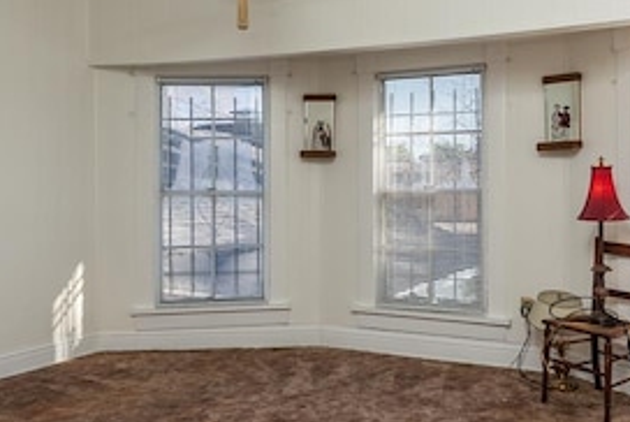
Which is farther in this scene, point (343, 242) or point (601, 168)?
point (343, 242)

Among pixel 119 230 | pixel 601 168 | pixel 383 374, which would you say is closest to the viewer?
pixel 601 168

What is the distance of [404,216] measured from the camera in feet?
16.4

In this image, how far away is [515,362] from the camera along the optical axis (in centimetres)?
449

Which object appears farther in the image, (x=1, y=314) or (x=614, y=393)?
(x=1, y=314)

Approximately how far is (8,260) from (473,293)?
10.6ft

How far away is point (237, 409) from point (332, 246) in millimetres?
1743

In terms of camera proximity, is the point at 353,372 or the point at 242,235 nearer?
the point at 353,372

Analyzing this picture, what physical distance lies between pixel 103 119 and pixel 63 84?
384 mm

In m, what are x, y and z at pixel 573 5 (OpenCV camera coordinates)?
(1.39, -1.10, 3.49)

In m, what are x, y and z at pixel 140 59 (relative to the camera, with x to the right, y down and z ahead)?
(-1.26, -1.11, 5.02)

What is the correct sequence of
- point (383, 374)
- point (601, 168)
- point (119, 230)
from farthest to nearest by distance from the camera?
point (119, 230)
point (383, 374)
point (601, 168)

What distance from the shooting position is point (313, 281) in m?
5.31

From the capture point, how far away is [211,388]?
4.26m

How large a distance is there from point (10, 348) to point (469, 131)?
351 centimetres

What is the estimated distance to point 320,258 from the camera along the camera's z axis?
17.4 ft

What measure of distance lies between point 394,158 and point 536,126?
1.09 meters

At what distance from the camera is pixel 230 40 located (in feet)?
15.3

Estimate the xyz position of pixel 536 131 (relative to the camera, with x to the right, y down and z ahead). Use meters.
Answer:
(1.51, -0.54, 4.45)

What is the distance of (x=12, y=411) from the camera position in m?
3.94

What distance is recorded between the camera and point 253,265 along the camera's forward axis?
5.38 meters

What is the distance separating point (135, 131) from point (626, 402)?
3.93 meters

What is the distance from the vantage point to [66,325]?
5070 millimetres
